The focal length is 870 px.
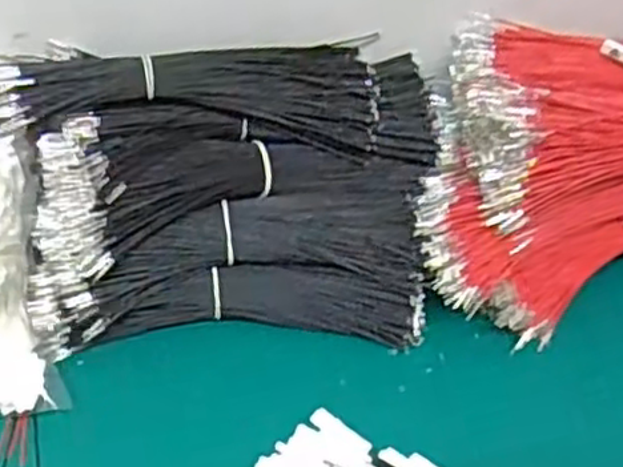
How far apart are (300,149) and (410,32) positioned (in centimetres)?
10.6

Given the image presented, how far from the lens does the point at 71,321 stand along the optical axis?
1.591ft

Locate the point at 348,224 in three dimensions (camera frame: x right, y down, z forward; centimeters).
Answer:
(2.1, -0.5, 51.7)

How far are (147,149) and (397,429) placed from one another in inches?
8.48

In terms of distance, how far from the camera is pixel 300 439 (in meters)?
0.45

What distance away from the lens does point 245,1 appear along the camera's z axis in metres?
0.56

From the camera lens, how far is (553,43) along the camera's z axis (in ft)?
1.74

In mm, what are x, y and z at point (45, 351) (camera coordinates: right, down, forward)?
(-152, 67, 486)

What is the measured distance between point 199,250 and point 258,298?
4.6 cm

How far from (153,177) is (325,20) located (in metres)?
0.15

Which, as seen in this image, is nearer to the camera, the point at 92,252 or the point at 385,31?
the point at 92,252

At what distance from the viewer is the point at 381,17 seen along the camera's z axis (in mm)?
571

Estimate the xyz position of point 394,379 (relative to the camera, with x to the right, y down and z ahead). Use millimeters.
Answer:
(47, 83, 496)

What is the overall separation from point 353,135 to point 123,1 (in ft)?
0.56

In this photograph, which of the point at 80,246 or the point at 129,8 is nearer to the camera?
the point at 80,246

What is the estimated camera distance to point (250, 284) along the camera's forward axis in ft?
1.67

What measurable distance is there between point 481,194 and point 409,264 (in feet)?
0.19

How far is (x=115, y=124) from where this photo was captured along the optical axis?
20.15 inches

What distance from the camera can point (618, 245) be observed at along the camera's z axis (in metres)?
0.53

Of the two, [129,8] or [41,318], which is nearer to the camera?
[41,318]

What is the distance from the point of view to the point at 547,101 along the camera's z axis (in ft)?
1.62
